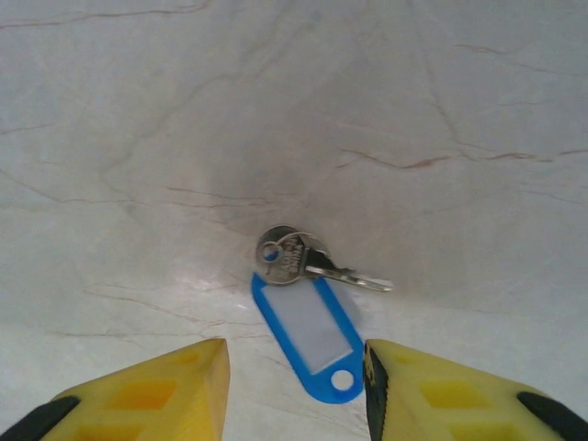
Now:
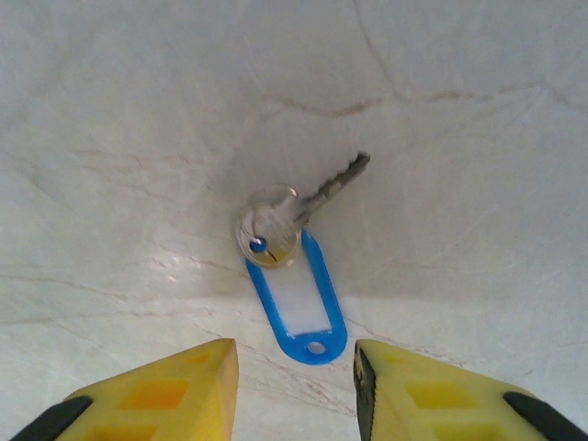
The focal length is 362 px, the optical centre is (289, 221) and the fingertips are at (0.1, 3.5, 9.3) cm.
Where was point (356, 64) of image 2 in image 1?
[427, 126]
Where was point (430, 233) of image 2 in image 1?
[486, 279]
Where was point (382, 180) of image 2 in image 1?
[444, 228]
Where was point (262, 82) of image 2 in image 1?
[341, 137]
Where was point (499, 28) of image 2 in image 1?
[561, 100]
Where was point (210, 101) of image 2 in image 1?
[293, 151]
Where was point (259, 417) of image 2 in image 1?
out of view
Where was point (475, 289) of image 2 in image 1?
[527, 336]
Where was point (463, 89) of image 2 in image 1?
[525, 151]
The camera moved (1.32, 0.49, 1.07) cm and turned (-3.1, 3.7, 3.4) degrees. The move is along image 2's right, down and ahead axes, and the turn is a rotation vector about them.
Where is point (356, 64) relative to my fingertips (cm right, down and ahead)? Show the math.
Match in image 1: (427, 126)
Lens distortion: small
Corrected for the turn = (427, 126) rotated by (3.1, -3.7, -3.4) degrees = (396, 100)
Parallax in x = 396 − 356 = 40 px
Pixels from centre = 396 − 289 = 107 px
Depth = (focal length × move right − pixels from centre × move ahead) ÷ parallax = (362 × 1.32 − 107 × 1.07) ÷ 40 = (477.84 − 114.49) ÷ 40 = 363.35 ÷ 40 = 9.1 cm
Right of the camera = (x − centre x) × depth ÷ focal length = (356 − 289) × 9.1 ÷ 362 = 1.7 cm
Down from the camera = (y − centre y) × depth ÷ focal length = (64 − 221) × 9.1 ÷ 362 = -3.9 cm
Offset = (right, down, depth) − fingertips = (1.7, -3.9, 9.1) − (0.1, 3.5, 9.3) = (1.6, -7.4, -0.2) cm
Is that point where the fingertips would close? no
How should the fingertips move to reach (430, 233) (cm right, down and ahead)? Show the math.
Match in image 1: (486, 279)
Lens distortion: small
Corrected for the turn = (486, 279) rotated by (3.1, -3.7, -3.4) degrees = (458, 247)
Parallax in x = 458 − 430 = 28 px
Pixels from centre = 458 − 289 = 169 px
Depth = (focal length × move right − pixels from centre × move ahead) ÷ parallax = (362 × 1.32 − 169 × 1.07) ÷ 28 = (477.84 − 180.83) ÷ 28 = 297.01 ÷ 28 = 10.6 cm
Right of the camera = (x − centre x) × depth ÷ focal length = (430 − 289) × 10.6 ÷ 362 = 4.1 cm
Down from the camera = (y − centre y) × depth ÷ focal length = (233 − 221) × 10.6 ÷ 362 = 0.4 cm
Offset = (right, down, depth) − fingertips = (4.1, 0.4, 10.6) − (0.1, 3.5, 9.3) = (4.0, -3.1, 1.3) cm
Is that point where the fingertips would close? no
